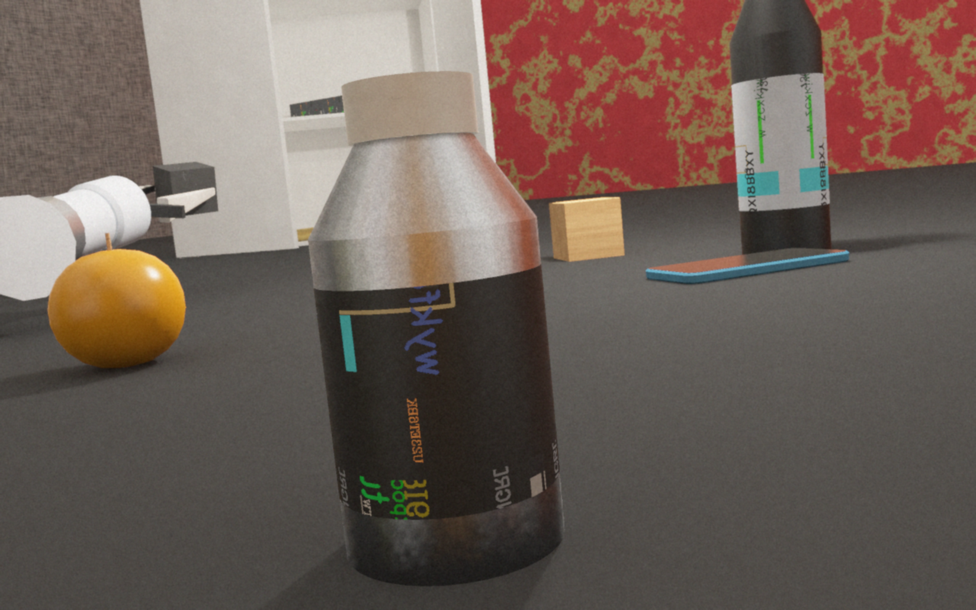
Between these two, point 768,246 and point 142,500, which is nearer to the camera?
point 142,500

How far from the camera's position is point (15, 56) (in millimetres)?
3532

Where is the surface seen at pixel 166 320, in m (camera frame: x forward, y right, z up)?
(0.510, -0.182, -0.009)

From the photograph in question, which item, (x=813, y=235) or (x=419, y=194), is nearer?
(x=419, y=194)

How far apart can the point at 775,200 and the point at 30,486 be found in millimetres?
630

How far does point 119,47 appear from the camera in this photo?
3.88 meters

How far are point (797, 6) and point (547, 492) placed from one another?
0.67 m

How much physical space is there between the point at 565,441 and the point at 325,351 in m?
0.11

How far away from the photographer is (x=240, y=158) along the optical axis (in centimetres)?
170.3

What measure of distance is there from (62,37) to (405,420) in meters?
4.05

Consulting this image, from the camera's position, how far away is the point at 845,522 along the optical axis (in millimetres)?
206

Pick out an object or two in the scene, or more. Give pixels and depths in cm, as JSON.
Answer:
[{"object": "phone", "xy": [746, 265], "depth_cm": 65.6}, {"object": "cube", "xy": [186, 183], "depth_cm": 99.3}]

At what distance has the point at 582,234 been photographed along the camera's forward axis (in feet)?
2.99

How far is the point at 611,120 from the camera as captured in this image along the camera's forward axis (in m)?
3.97

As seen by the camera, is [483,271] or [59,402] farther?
[59,402]

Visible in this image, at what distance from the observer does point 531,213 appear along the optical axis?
0.20 m

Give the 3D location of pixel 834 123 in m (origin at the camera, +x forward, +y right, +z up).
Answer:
(3.421, 1.315, 0.687)

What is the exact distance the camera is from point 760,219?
0.78 m
